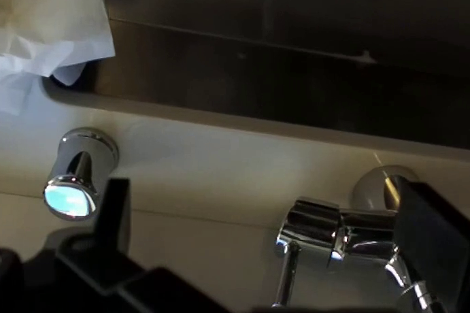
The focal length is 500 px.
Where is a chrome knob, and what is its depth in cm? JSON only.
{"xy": [88, 155], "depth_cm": 36.5}
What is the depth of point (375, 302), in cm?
39.3
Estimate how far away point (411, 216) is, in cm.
15.2
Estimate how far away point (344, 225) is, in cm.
34.4
